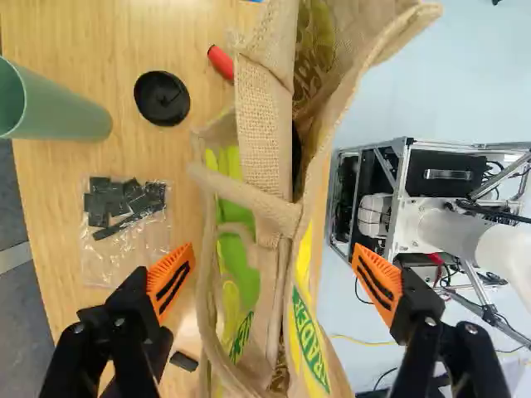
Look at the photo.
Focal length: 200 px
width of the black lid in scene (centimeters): 9.0
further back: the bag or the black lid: black lid
